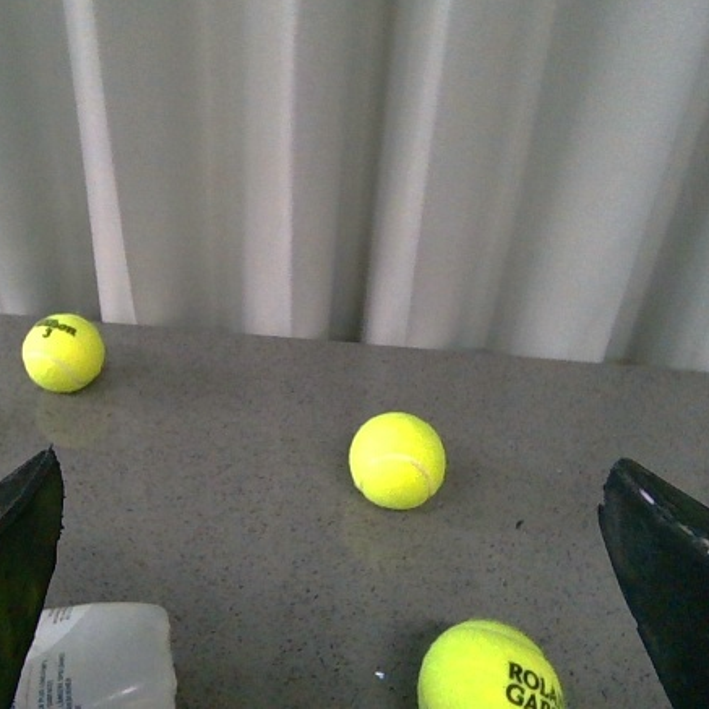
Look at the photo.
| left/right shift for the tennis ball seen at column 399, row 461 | 8.1cm right |
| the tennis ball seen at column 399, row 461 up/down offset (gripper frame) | 23.0cm down |
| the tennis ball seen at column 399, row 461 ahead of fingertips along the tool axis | 26.1cm |
